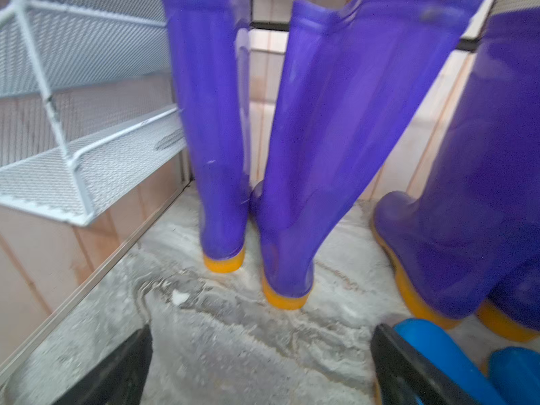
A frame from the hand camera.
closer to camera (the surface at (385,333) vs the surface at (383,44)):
The surface at (385,333).
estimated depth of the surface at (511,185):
18 centimetres.
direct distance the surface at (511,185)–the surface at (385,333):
18 centimetres.
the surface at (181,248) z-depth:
32 centimetres.
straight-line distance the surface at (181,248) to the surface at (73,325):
13 centimetres.
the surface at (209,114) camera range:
17 centimetres.
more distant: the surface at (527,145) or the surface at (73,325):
The surface at (73,325).
